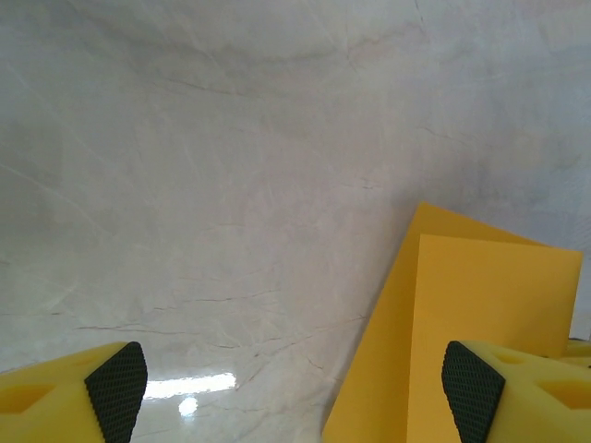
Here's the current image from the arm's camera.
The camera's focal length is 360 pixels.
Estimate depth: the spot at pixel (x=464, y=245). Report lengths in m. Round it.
0.19 m

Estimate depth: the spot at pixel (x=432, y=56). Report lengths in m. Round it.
0.23 m

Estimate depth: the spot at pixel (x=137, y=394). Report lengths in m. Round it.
0.09 m

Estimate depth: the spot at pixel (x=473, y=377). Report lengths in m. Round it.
0.08 m

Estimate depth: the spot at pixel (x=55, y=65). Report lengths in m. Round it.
0.11 m

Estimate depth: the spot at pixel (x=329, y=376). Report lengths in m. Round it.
0.21 m

